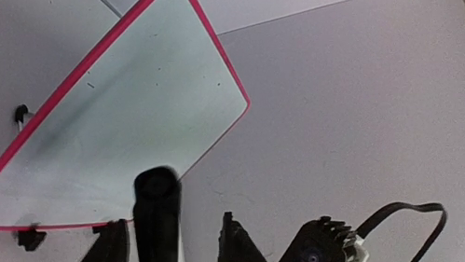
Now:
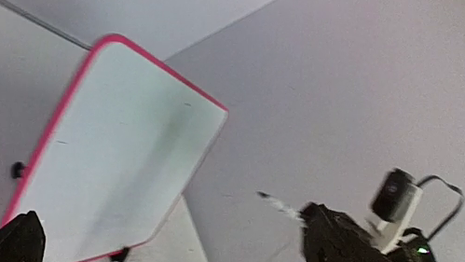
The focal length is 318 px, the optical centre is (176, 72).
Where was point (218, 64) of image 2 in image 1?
[239, 59]
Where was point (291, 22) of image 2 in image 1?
[320, 35]
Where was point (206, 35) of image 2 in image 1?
[233, 28]
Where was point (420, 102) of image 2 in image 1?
[428, 144]
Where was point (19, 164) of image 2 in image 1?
[23, 107]
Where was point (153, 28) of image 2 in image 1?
hidden
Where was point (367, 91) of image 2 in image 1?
[380, 121]
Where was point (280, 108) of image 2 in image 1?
[291, 117]
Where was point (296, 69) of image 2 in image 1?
[316, 82]
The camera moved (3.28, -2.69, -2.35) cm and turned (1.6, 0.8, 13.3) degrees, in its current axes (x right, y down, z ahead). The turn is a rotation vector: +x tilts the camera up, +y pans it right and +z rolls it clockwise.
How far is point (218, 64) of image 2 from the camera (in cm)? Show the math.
In image 1: (239, 59)
Lens distortion: small
With the camera's turn undone = (239, 59) rotated by (-1.6, -0.8, -13.3) degrees = (231, 54)
Parallax in x = 231 - 218 = 13 px
Pixels from centre = 231 - 176 = 55 px
Depth = (focal length * move right - pixels from centre * move ahead) / parallax = (318 * 3.28 - 55 * (-2.35)) / 13 = (1043.04 - (-129.25)) / 13 = 1172.29 / 13 = 90.2 cm
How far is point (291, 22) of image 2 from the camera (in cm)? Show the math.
In image 1: (320, 35)
Lens distortion: too large to triangulate
Depth ≈ 85.3 cm
